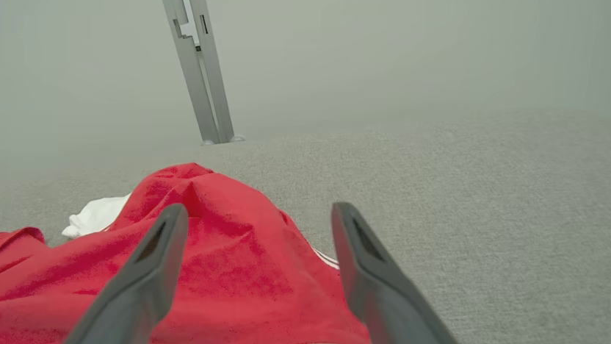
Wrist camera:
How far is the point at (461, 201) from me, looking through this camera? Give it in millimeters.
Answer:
341 millimeters
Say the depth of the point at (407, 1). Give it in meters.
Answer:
0.696 meters
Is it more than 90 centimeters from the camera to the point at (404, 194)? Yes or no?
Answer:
no
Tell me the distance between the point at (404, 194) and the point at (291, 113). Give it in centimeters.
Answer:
47.9 centimeters
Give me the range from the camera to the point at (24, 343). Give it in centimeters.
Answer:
21.0 centimeters
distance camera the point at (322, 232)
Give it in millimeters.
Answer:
313 millimeters
